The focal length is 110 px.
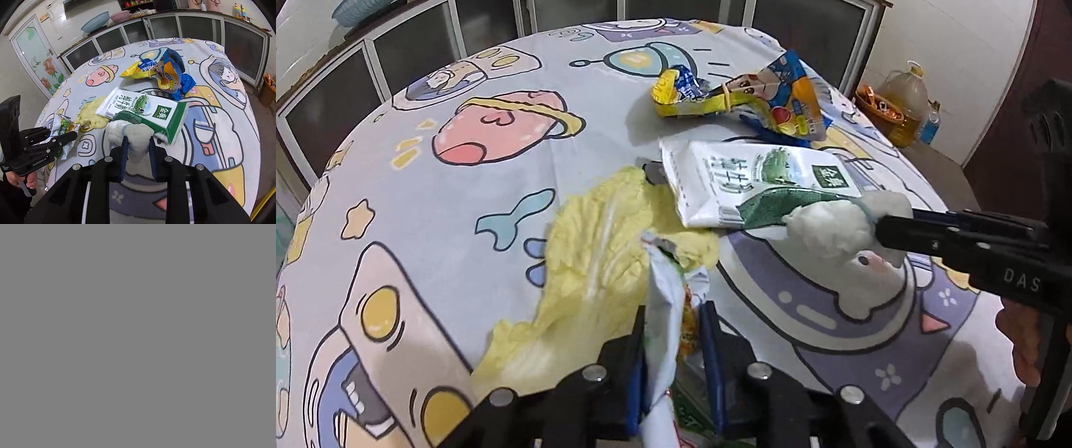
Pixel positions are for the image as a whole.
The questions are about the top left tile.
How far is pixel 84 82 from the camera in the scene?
15.80 inches

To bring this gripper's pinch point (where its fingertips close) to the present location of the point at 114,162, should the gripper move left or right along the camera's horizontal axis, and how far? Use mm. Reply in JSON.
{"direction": "left", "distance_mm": 20}

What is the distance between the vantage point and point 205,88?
200 mm

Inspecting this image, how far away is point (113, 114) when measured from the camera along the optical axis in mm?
202

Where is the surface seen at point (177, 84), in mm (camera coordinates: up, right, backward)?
(50, 72, -179)

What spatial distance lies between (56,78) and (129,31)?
162.3 cm

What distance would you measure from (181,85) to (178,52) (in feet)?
0.77

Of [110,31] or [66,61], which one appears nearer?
[66,61]

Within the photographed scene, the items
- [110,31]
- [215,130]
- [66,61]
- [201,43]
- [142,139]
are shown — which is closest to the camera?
[142,139]

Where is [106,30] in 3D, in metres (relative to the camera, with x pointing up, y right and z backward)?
(1.158, -0.442, -1.121)

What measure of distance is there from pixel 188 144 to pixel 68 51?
1.59 meters

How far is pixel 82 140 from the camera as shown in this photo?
0.21 metres

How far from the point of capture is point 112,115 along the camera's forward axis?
0.20 meters

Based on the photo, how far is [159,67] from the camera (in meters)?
0.20

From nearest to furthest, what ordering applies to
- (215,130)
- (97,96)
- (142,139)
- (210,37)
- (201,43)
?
1. (142,139)
2. (215,130)
3. (97,96)
4. (201,43)
5. (210,37)

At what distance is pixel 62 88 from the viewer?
45.6 cm

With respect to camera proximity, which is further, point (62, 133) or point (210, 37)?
point (210, 37)

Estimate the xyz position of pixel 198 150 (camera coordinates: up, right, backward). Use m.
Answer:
(-0.059, 0.093, -0.134)

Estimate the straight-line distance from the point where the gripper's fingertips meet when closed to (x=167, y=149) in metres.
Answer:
0.06

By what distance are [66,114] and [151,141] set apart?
322mm

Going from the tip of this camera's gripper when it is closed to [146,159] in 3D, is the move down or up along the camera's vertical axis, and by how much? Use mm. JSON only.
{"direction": "down", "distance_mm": 37}

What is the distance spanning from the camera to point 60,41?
1176 mm

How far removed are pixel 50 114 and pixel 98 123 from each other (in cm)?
31.9

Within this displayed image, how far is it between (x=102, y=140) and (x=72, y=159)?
8.8cm

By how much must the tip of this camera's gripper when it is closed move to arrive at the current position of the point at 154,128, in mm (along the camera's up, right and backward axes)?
(11, 24, -27)

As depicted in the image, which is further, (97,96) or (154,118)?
(97,96)

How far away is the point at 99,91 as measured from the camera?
0.32m
